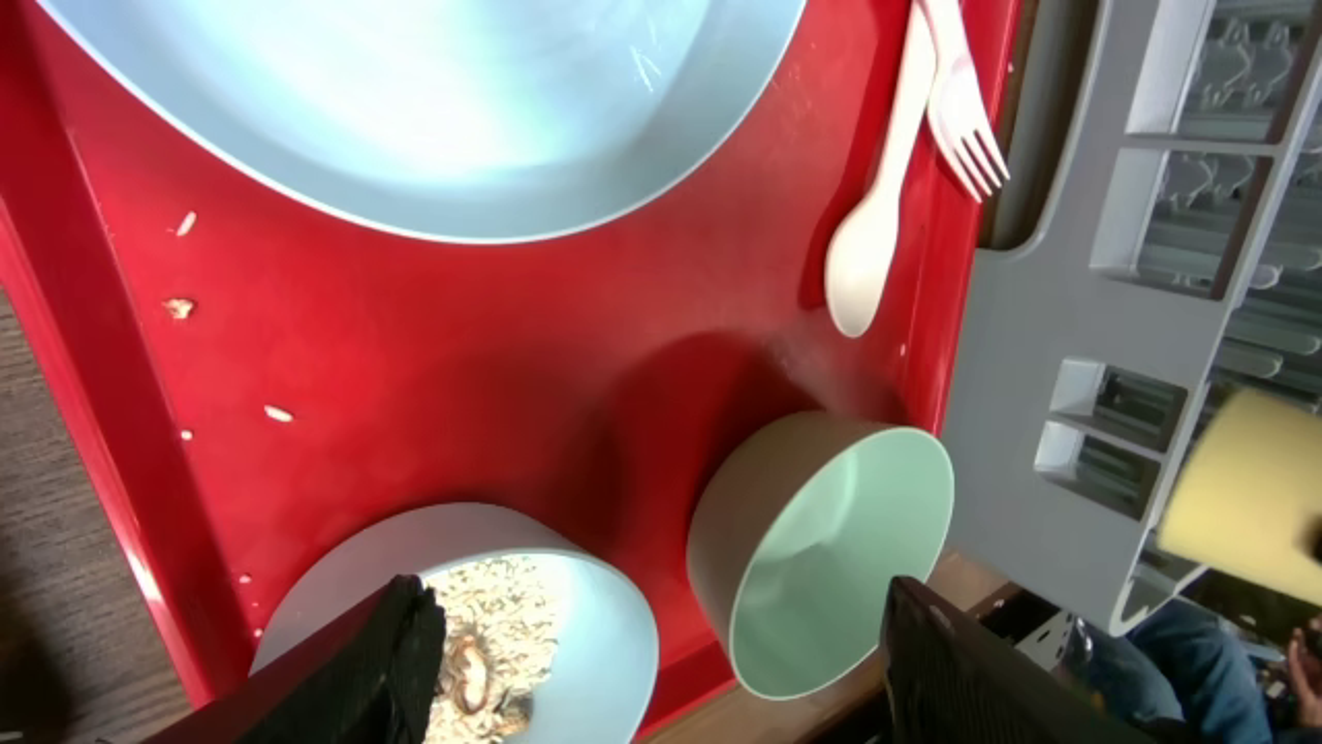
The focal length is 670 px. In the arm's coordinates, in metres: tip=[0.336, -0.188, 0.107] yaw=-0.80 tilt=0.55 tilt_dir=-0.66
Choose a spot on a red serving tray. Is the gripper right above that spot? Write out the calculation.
Red serving tray: pixel (540, 379)
Going straight down, the gripper lands at: (443, 360)
Offset right in the picture ≈ 0.029 m
Offset up in the picture ≈ -0.012 m
Picture right, in the arm's axes = (cos(yaw), sin(yaw)) = (cos(-0.80), sin(-0.80)) = (0.697, -0.717)
Picture up, in the arm's axes = (-sin(yaw), cos(yaw)) = (0.717, 0.697)
Move = offset right × picture right + offset up × picture up = 0.029 × (0.697, -0.717) + (-0.012) × (0.717, 0.697) = (0.012, -0.029) m
New position = tip + move = (0.336, -0.188) + (0.012, -0.029) = (0.348, -0.217) m
Length of the move = √(0.012² + (-0.029)²) = 0.031 m
Lined up (within 0.02 m)? 0.031 ≥ 0.02, so no
